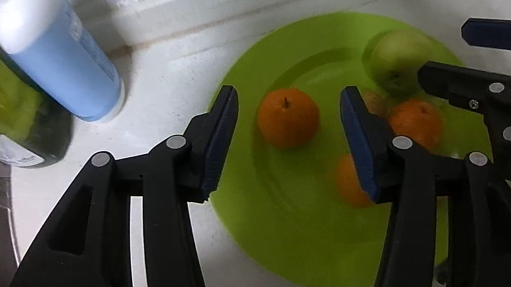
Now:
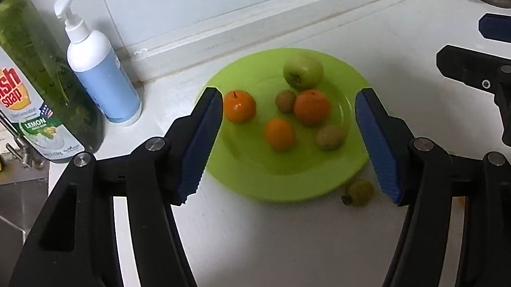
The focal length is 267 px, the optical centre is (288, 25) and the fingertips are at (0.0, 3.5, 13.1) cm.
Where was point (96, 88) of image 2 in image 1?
[44, 75]
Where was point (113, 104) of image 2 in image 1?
[76, 95]
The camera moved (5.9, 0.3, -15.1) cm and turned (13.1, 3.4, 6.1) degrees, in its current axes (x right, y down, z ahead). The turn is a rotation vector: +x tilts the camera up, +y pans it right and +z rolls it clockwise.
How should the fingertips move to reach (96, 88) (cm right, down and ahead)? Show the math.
Same point in image 1: (44, 75)
Lens distortion: too large to triangulate
Depth ≈ 24.5 cm
Right of the camera ≈ -22.3 cm
Down from the camera ≈ 7.4 cm
Offset = (right, down, depth) − fingertips = (-22.3, 7.4, 24.5) − (0.0, 3.5, 13.1) = (-22.3, 3.9, 11.4) cm
Is that point where the fingertips would close? no
